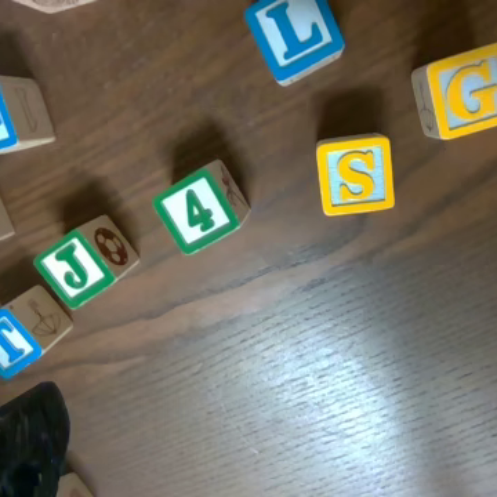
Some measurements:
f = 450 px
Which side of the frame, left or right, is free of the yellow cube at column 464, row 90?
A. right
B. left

B.

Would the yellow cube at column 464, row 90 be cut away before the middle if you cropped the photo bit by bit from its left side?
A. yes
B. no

B.

